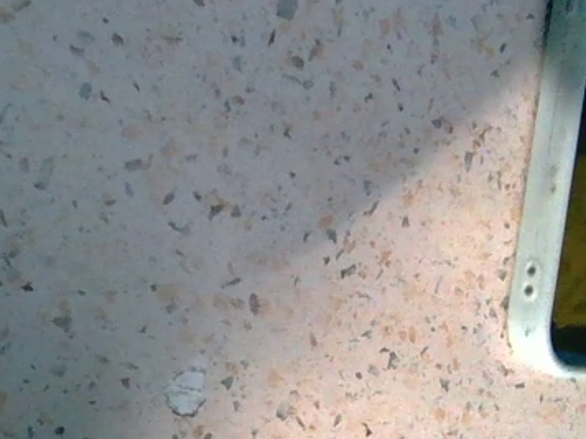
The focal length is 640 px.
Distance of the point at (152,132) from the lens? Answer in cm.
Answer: Depth: 10.5 cm.
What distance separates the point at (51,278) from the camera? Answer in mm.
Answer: 96 mm.
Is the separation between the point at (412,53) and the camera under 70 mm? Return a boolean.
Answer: false
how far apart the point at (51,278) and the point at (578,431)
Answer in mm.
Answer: My estimate is 144 mm.
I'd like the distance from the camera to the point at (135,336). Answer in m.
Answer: Approximately 0.104 m.
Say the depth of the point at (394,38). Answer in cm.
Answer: Around 13.4 cm.
